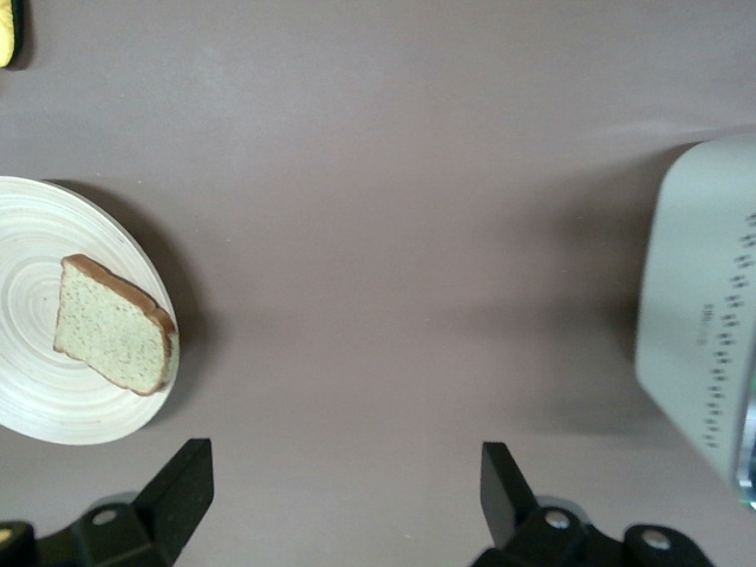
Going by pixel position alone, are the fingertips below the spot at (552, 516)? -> no
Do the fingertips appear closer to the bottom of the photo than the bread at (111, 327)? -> yes
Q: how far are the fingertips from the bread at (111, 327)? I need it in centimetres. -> 39 cm
